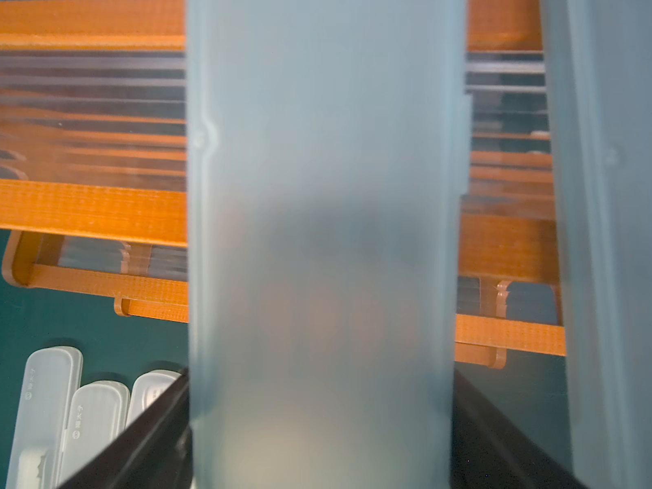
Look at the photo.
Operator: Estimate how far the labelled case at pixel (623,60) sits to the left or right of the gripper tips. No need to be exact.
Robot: Approximately 9 centimetres to the right.
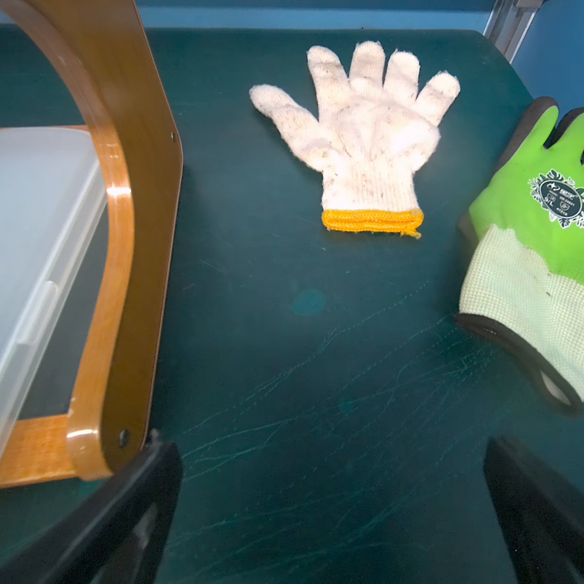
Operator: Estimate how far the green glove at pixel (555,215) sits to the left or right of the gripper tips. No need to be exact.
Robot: Approximately 14 centimetres to the right.
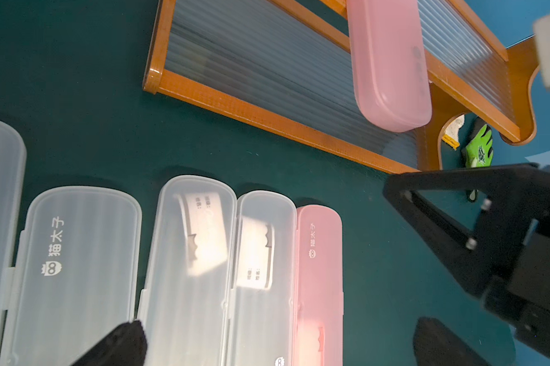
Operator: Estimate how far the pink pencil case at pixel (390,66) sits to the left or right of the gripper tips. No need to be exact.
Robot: Approximately 7 centimetres to the right.
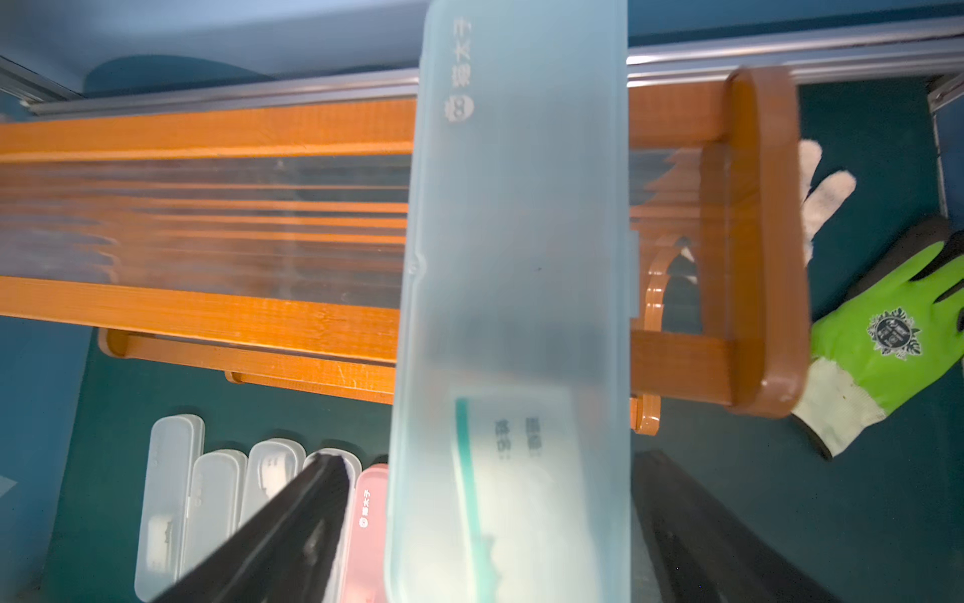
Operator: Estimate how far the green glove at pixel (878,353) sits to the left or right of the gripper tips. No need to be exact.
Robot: Approximately 37 centimetres to the right.
